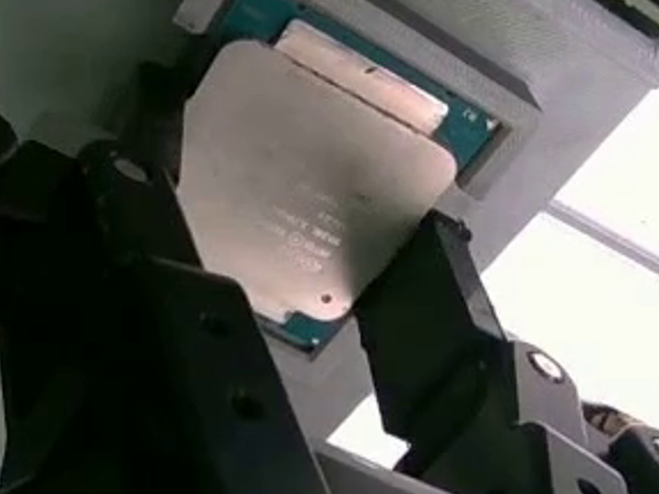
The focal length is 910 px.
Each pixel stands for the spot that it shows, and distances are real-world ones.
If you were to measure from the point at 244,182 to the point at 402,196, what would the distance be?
0.03m

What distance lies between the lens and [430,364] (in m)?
0.14

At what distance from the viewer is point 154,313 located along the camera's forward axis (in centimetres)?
8.6

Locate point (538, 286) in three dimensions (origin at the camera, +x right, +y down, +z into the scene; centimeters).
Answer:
(4.1, 0.8, 18.6)

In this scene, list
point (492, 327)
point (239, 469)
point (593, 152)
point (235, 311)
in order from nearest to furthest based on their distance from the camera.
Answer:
point (239, 469), point (235, 311), point (492, 327), point (593, 152)

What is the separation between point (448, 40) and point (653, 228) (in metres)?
0.06

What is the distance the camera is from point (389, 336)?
0.15 meters

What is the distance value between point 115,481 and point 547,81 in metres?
0.10

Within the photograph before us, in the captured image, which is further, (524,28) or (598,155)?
(598,155)

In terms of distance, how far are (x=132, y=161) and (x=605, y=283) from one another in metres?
0.11

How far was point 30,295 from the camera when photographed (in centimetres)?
10.4

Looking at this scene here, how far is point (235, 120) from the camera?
14.1 cm

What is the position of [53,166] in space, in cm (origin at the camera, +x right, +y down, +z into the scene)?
(-3.6, -1.0, 11.5)

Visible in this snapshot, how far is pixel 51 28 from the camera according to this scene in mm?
143

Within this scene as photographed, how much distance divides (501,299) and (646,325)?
1.25 inches

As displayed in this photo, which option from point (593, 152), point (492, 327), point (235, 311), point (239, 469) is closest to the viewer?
point (239, 469)

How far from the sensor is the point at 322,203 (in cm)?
15.1

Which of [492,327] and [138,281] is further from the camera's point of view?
[492,327]

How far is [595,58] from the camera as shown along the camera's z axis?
15.2 cm

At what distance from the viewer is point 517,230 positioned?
0.558 ft

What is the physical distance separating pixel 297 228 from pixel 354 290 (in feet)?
0.05

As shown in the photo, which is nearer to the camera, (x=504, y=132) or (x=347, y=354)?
(x=504, y=132)

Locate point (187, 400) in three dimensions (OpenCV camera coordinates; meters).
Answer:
(-0.012, 0.013, 0.077)
